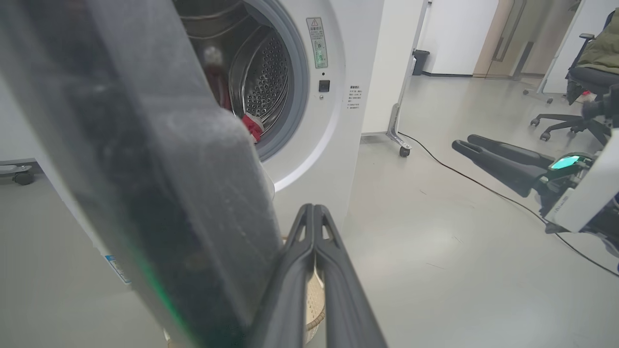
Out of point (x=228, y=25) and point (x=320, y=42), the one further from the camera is point (x=228, y=25).
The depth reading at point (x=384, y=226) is 88.1 cm.
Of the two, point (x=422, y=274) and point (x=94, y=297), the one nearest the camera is point (x=94, y=297).
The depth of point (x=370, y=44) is 40.4 cm.
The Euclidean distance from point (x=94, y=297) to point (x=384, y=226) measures 83.7 cm.
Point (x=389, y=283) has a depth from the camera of 68.3 cm.
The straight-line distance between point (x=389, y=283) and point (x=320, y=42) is 64.0 cm.
